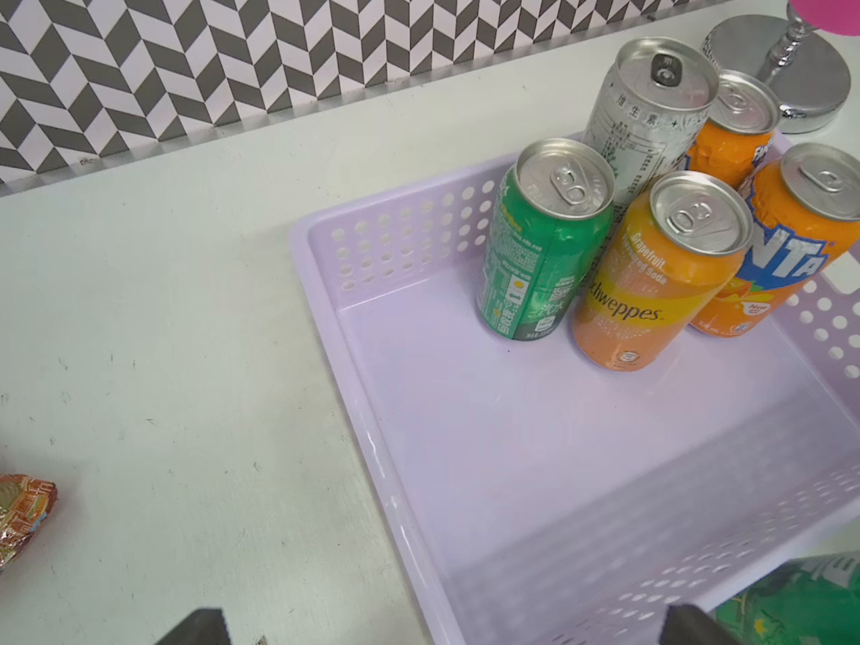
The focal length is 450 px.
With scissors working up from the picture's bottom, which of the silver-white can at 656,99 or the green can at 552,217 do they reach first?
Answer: the green can
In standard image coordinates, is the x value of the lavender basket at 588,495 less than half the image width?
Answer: no
